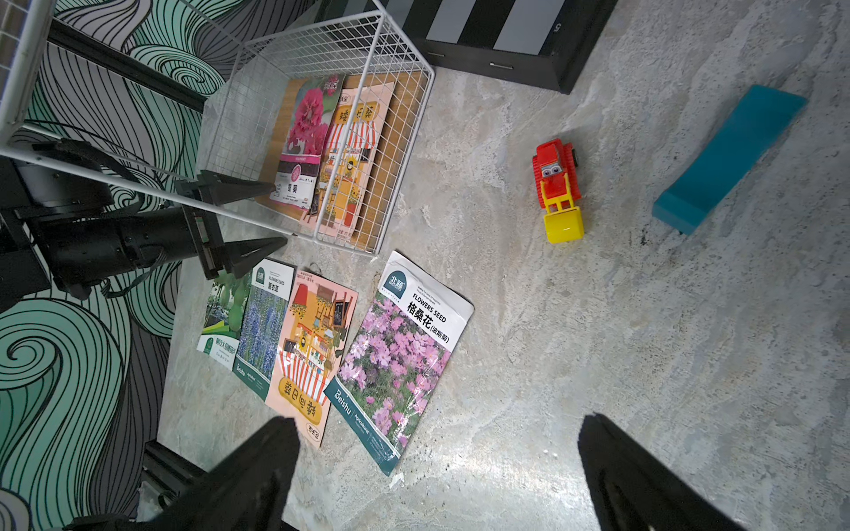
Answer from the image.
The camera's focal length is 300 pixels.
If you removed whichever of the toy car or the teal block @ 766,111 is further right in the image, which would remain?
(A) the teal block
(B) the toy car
B
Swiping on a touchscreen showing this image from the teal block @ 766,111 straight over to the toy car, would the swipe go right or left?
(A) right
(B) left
B
